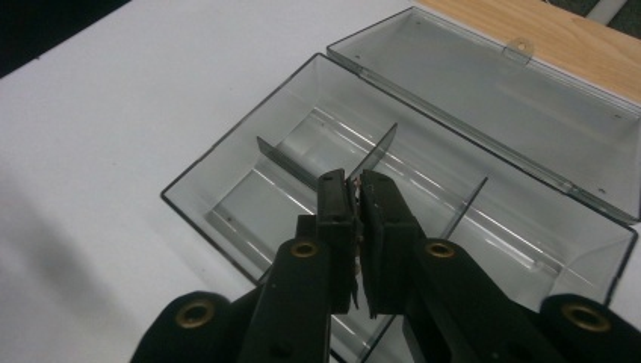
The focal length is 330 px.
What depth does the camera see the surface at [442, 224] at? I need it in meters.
Somewhere near 0.192 m.

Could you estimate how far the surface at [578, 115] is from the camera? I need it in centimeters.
Around 22.6 cm.

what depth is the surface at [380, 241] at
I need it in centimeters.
Somewhere near 7.6 cm.

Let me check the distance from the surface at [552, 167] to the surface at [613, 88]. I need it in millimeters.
102 mm or so.

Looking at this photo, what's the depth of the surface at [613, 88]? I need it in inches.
Its depth is about 9.7 in.

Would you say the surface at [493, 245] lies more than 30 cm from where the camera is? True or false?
false

